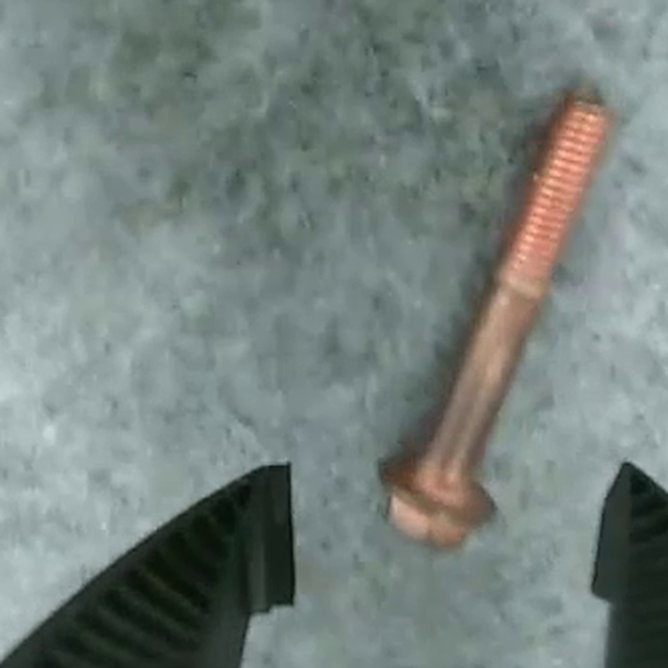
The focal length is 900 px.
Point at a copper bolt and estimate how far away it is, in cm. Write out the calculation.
Position in the image: (494, 331)
Edges: (420, 540), (557, 106)
Apparent span = sqrt((557 - 420)^2 + (540 - 106)^2) = 455 px
True span: about 7.4 cm
Distance = focal length * true span / apparent span = 900 * 7.4 / 455 = 14.6 cm
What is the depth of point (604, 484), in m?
0.17
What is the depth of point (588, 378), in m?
0.16
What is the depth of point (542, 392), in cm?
16.0
